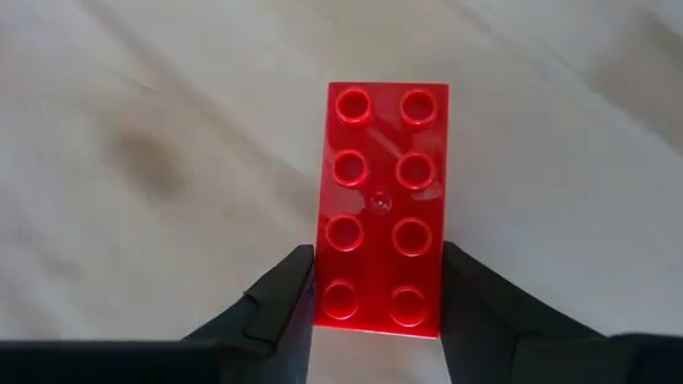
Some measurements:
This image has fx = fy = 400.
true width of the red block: 2.9 cm
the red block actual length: 5.9 cm
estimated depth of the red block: 9.3 cm
